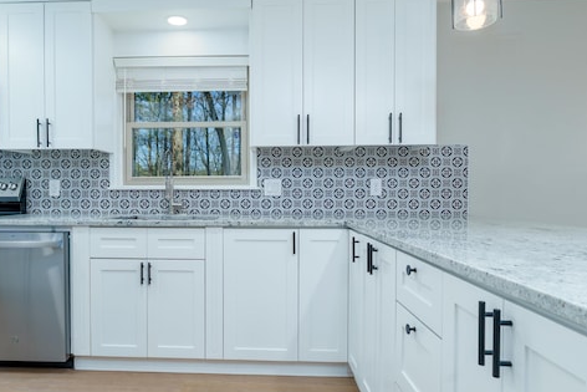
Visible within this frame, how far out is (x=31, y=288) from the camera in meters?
2.22

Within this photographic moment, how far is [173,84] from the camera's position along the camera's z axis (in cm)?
289

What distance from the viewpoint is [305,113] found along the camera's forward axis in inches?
100

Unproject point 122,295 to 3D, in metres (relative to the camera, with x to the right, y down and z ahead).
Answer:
(-1.01, 0.59, 2.29)

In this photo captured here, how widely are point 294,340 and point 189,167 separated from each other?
1.46 m

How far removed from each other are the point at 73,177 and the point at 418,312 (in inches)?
101

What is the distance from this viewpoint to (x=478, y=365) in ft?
2.89

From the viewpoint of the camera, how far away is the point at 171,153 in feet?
9.70

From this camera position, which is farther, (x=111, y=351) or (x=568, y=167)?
(x=568, y=167)

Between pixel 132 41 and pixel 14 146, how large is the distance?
109 centimetres

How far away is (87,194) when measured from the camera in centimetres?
281

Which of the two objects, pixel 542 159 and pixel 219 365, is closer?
pixel 219 365

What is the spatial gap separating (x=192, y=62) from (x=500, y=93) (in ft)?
7.13

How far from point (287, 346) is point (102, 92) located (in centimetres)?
205

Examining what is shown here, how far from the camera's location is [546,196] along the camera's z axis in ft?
9.41

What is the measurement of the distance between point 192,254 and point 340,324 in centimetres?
95

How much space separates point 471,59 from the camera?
286cm

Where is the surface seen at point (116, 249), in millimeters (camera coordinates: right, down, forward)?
(-1047, 316, 2286)

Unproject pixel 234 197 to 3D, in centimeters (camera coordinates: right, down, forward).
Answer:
(-43, 1, 282)

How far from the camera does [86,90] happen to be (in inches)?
99.5
